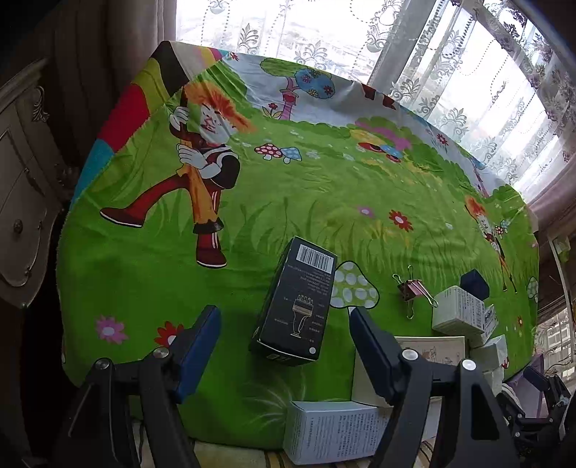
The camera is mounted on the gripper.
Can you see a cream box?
Yes
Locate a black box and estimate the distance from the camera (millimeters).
<295, 307>, 133 mm
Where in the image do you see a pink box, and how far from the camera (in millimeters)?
I can't find the pink box in this picture.
